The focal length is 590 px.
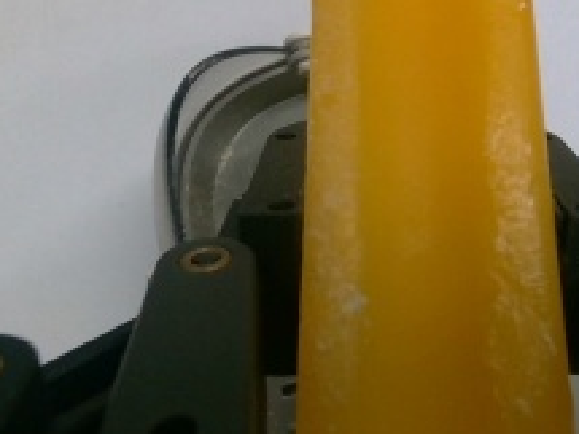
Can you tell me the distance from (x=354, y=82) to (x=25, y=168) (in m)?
0.13

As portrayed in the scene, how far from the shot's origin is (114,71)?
0.629 ft

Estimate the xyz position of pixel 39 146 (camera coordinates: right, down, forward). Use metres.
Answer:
(-0.073, -0.021, 0.184)

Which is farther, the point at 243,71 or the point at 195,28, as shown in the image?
the point at 195,28

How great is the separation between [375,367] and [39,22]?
0.569 feet

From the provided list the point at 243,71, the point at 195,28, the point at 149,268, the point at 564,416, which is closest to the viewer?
the point at 564,416

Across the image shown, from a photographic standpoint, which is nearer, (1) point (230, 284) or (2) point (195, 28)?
(1) point (230, 284)

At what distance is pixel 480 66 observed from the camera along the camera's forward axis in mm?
77

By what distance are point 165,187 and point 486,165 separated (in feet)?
0.30

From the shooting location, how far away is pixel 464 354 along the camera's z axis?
0.07 metres

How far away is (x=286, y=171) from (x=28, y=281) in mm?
107

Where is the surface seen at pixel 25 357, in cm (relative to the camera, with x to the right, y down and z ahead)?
(-2.7, 1.4, 6.6)

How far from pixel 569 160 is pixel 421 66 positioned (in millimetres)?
33

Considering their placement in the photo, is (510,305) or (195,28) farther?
(195,28)

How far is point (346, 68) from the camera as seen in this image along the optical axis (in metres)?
0.08

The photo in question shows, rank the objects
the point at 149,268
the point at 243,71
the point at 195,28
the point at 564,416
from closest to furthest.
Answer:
the point at 564,416 < the point at 243,71 < the point at 149,268 < the point at 195,28

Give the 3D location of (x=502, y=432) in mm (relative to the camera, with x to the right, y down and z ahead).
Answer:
(25, 25, 66)

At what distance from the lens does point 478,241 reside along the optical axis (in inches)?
2.83

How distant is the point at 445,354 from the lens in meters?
0.07

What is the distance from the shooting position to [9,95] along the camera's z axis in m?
0.19

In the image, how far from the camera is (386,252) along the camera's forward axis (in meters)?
0.07

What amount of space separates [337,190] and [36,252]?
0.13 m

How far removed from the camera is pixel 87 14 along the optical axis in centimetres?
19.7
